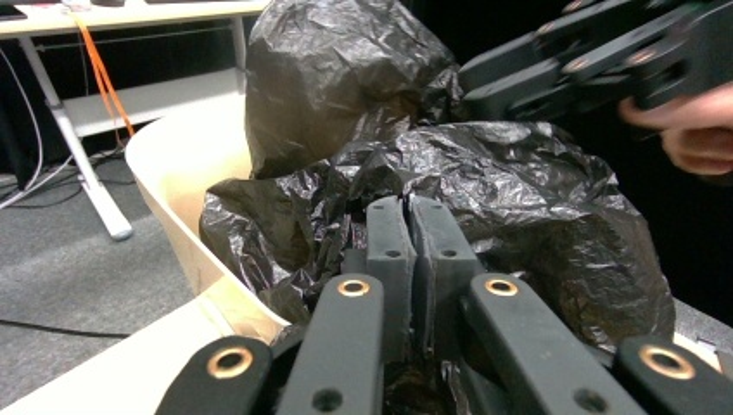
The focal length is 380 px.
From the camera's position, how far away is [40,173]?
1.54 m

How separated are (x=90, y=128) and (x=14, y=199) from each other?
1.359ft

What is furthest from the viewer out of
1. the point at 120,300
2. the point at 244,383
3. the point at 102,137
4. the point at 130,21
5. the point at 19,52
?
the point at 102,137

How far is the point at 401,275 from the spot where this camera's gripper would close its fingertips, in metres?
0.04

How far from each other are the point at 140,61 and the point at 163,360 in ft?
5.20

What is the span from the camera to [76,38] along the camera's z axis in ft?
4.70

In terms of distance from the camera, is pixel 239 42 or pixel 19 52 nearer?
pixel 19 52

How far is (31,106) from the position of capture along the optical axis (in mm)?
1424

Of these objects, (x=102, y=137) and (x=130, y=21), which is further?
(x=102, y=137)

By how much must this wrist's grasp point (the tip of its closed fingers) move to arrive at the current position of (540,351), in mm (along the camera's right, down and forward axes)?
(16, 14, -59)

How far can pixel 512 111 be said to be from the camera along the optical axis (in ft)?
0.55

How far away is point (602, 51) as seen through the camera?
150 mm

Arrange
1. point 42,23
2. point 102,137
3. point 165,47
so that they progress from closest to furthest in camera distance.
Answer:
point 42,23 → point 165,47 → point 102,137

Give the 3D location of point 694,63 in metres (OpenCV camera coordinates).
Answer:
(0.120, -0.054, 0.137)

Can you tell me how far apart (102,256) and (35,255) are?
0.737 ft

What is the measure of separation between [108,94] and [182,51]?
647mm

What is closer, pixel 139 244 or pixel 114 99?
pixel 114 99

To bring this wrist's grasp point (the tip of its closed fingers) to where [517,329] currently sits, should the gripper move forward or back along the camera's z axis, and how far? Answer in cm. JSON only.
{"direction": "back", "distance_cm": 5.4}

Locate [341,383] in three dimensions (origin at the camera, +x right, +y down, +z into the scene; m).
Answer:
(-0.003, 0.023, 0.050)

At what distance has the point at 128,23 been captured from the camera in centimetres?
104.7

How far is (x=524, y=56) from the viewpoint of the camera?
7.62 inches

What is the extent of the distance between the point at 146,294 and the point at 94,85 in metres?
0.97

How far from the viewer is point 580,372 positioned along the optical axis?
0.162ft

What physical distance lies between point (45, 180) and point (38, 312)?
695 mm

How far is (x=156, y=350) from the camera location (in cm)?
40.4

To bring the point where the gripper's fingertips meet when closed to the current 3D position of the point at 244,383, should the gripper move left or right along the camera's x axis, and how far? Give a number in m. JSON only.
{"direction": "left", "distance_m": 0.026}

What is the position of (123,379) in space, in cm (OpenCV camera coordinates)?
(-24.7, 17.3, 37.7)
